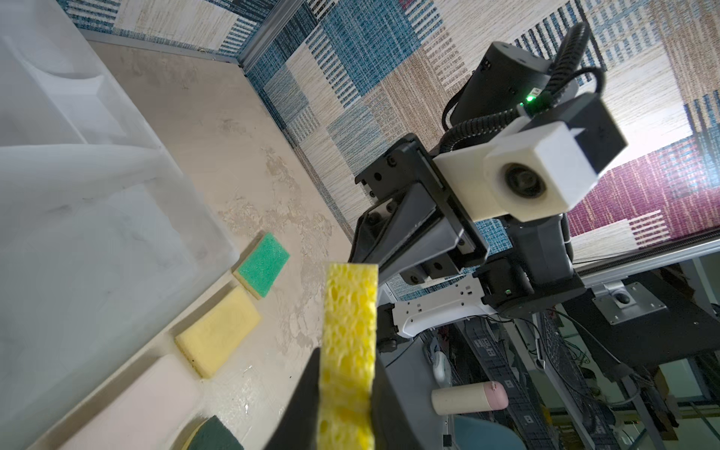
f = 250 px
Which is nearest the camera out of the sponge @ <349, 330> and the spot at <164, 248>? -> the sponge @ <349, 330>
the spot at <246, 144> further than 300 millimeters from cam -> yes
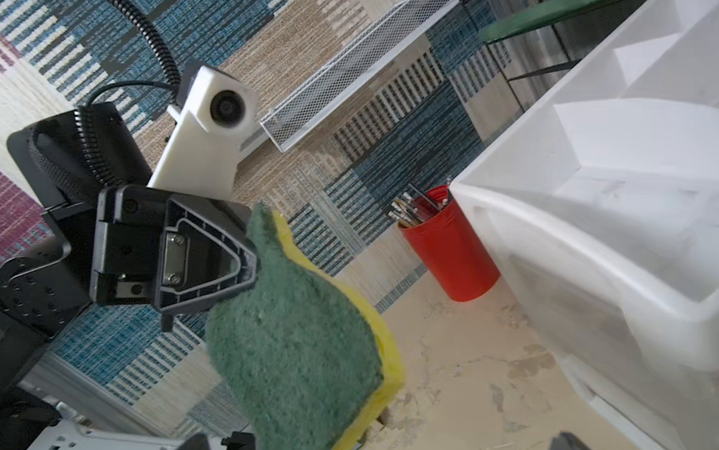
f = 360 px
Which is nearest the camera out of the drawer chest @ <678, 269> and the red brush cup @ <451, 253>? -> the drawer chest
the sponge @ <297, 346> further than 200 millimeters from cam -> no
